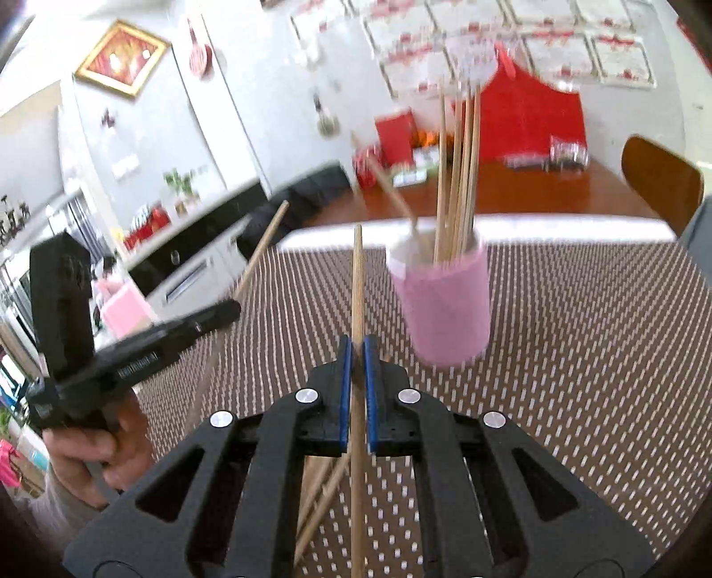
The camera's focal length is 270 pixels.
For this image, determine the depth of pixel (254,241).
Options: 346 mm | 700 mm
700 mm
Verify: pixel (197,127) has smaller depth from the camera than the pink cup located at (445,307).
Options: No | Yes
No
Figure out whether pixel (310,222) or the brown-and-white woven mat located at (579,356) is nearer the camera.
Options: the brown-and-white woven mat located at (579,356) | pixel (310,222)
the brown-and-white woven mat located at (579,356)
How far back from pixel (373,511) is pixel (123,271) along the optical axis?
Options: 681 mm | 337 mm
681 mm
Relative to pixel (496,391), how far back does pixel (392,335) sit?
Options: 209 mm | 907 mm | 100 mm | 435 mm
100 mm
